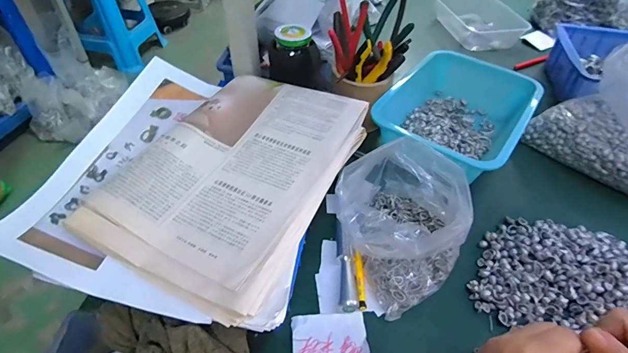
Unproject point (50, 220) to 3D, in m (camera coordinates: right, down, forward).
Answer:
(-0.244, 0.041, 0.341)

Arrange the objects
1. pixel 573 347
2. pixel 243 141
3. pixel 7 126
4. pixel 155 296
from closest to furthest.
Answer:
1. pixel 573 347
2. pixel 155 296
3. pixel 243 141
4. pixel 7 126

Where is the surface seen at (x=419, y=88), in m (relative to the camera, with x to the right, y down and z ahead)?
(0.193, -0.161, 0.668)

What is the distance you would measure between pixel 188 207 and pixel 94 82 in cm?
166.4

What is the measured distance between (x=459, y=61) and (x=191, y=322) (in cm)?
58.4

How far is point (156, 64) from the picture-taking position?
0.484 metres

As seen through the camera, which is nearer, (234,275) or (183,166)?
(234,275)

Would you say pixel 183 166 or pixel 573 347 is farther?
pixel 183 166

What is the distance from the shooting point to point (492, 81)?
24.39 inches

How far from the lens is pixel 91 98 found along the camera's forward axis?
159.2cm

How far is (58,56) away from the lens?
1601mm

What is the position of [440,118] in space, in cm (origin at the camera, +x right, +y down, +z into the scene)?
(21.0, -9.6, 61.2)

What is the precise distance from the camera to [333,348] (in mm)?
368

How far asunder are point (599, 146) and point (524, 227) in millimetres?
169

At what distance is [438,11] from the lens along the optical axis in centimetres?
87.0

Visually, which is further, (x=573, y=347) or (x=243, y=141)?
(x=243, y=141)

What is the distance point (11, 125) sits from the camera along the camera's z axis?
60.70 inches

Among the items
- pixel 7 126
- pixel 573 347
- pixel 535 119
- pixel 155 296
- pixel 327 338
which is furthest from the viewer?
pixel 7 126

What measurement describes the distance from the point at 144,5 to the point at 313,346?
2223mm

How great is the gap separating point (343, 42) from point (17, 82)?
1.595m

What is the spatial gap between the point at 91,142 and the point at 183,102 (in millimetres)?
113

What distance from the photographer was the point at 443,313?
1.308 feet

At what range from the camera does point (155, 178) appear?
14.86 inches
